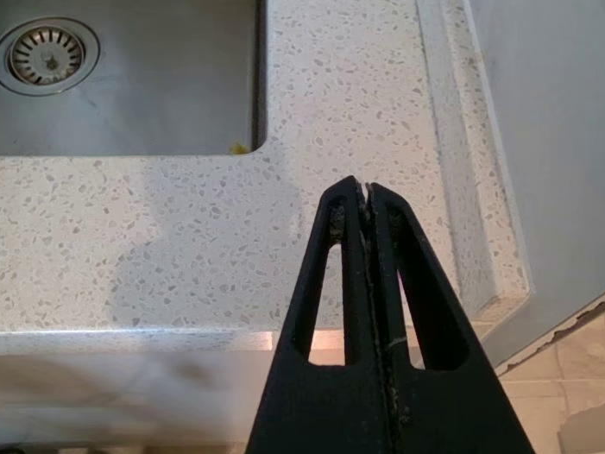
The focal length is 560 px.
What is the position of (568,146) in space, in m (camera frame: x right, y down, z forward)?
(0.097, -0.030, 0.201)

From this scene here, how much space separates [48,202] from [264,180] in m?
0.121

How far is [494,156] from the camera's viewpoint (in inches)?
9.96

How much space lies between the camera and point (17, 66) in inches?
23.43

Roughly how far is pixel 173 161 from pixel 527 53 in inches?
7.67

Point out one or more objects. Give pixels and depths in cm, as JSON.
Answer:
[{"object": "sink", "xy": [42, 109], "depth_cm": 57.5}, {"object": "speckled beige tabletop", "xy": [15, 238], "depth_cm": 30.2}]

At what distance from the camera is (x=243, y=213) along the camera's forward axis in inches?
11.95

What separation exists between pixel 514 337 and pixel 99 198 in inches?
8.92

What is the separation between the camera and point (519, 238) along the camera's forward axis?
23.6cm

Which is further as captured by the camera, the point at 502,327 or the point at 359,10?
the point at 359,10

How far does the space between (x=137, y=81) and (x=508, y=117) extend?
0.448 metres

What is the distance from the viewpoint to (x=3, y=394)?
0.381 m

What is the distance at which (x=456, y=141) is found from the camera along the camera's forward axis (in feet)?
0.889

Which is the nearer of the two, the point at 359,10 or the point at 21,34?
the point at 359,10

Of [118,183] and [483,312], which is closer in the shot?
[483,312]

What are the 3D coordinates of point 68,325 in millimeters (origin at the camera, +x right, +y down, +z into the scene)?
(-117, 49, 282)

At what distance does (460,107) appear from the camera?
0.880 feet

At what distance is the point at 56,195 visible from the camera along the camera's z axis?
1.027 ft
